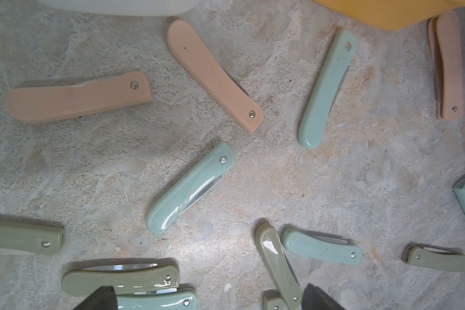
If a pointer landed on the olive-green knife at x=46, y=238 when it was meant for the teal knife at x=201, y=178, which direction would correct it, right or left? right
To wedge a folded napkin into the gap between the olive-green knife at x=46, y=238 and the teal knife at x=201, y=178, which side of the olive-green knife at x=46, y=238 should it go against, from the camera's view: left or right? right
